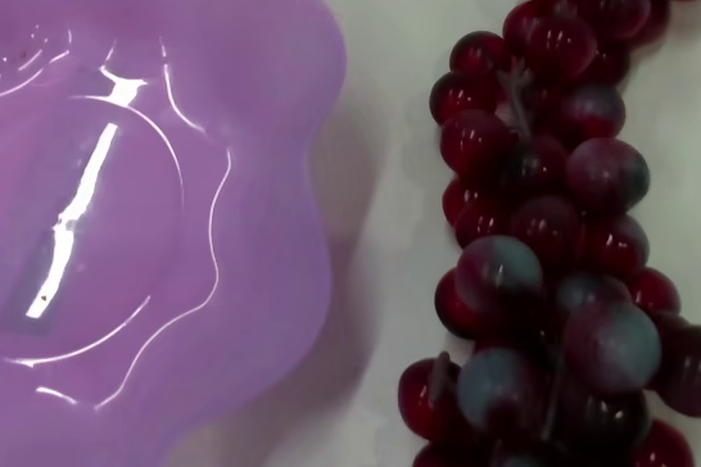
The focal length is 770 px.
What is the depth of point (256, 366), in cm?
19.2
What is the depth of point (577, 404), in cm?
16.5
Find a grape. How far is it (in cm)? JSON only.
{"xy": [565, 199], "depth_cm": 19.0}
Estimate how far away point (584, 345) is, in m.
0.162
